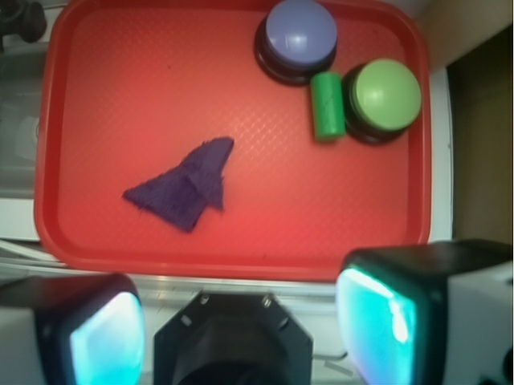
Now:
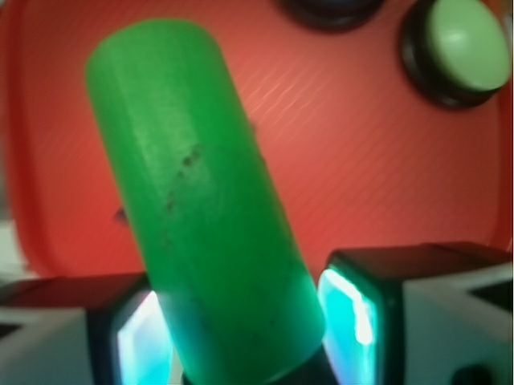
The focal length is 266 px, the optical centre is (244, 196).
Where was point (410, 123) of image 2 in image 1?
[344, 153]
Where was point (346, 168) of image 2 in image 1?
[298, 181]
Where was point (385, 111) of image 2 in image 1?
[327, 143]
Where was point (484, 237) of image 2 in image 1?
[401, 240]
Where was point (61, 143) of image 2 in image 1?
[82, 143]
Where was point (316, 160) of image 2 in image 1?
[276, 173]
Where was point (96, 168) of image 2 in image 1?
[109, 164]
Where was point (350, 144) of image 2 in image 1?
[301, 164]
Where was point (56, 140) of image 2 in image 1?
[78, 140]
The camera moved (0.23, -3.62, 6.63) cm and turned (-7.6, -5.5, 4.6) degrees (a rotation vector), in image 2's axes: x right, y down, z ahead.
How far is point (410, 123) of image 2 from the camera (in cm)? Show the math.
Match in image 1: (344, 153)
Lens distortion: too large to triangulate
Depth ≈ 19.2 cm
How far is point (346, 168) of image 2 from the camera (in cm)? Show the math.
Match in image 1: (298, 181)
Lens distortion: small
With the camera's turn undone = (298, 181) rotated by (7.6, 5.5, -4.6) degrees = (324, 139)
Parallax in y = 139 - 168 = -29 px
Pixels from centre = 139 - 196 = -57 px
Depth = (focal length · move down - pixels from centre · move ahead) / parallax = (266 · (-3.62) - (-57) · 6.63) / (-29) = (-962.92 - (-377.91)) / (-29) = -585.01 / (-29) = 20.2 cm
